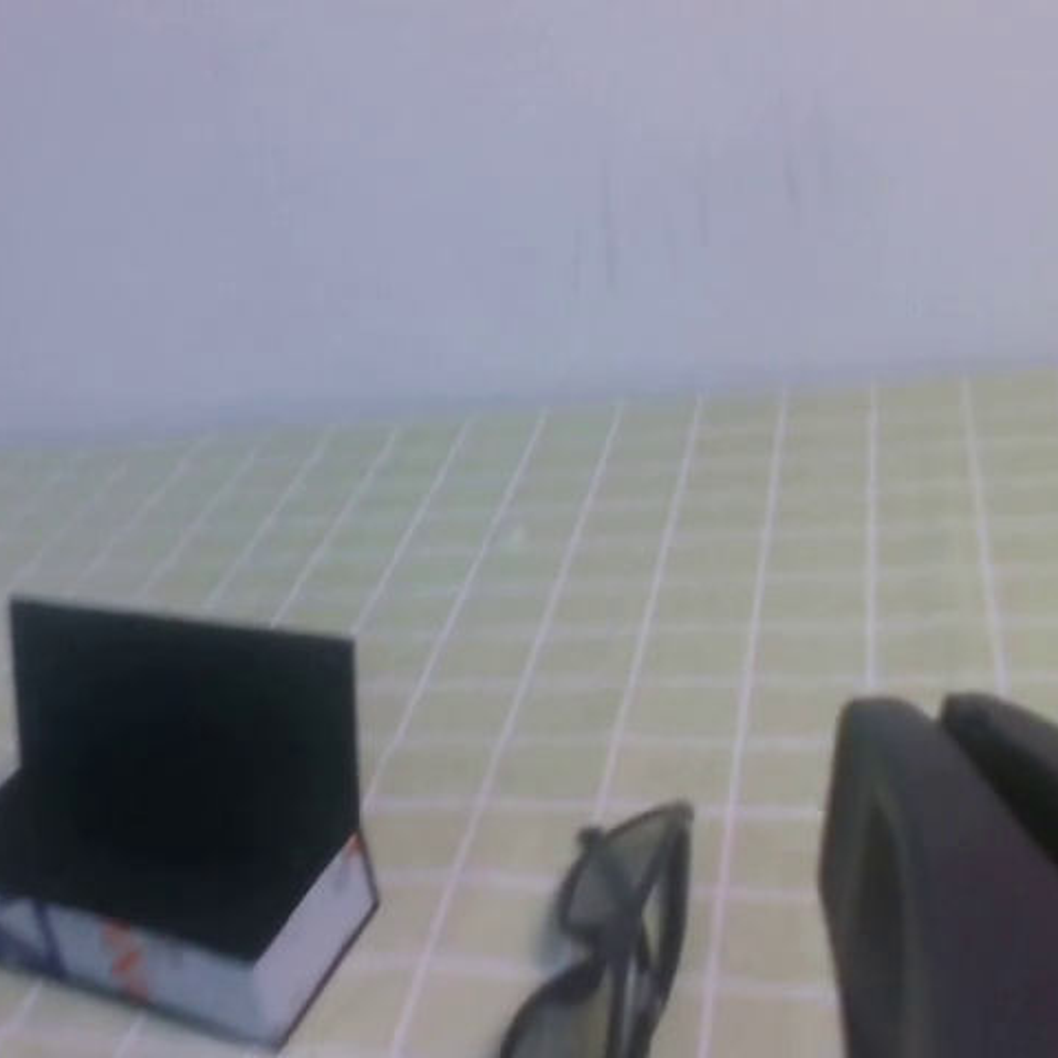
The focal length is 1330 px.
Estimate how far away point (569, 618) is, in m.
0.643
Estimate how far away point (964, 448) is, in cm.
69.4
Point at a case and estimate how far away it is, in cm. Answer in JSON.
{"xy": [168, 838], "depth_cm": 49.5}
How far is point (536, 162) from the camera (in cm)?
77.6
